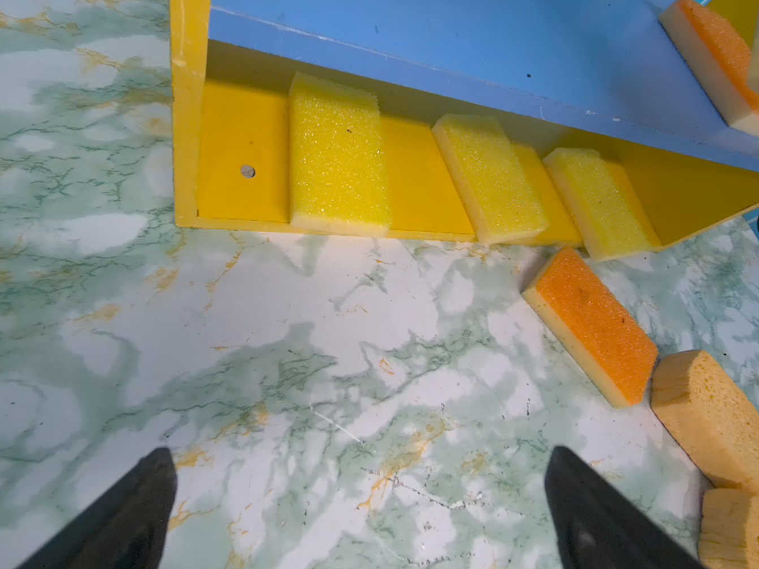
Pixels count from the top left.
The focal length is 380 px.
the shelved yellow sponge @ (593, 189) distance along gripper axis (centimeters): 31.4
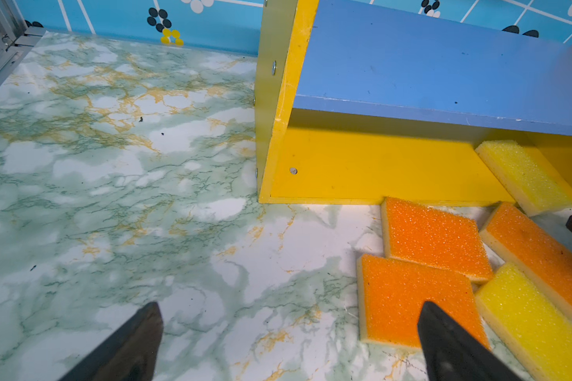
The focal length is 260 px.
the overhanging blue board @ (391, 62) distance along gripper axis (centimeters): 21.4
